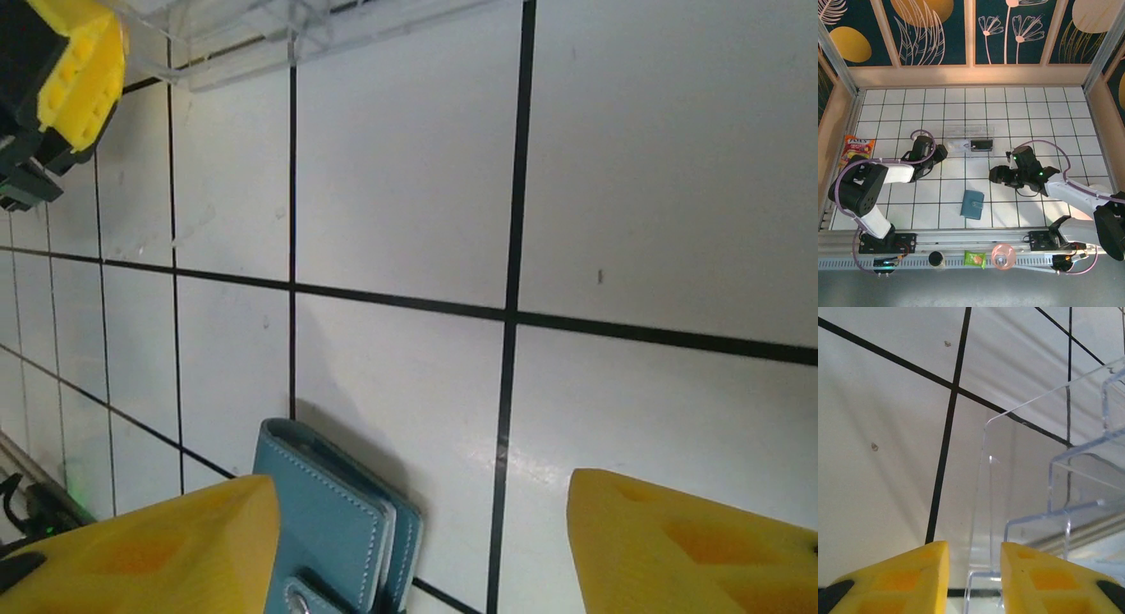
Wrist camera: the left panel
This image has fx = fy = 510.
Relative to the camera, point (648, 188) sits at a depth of 12.0 centimetres.
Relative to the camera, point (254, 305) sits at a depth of 22.6 centimetres.
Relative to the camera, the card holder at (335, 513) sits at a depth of 17.6 centimetres.
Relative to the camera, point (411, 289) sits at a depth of 16.9 centimetres.
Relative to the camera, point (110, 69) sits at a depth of 23.4 centimetres.
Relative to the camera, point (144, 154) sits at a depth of 27.9 centimetres.
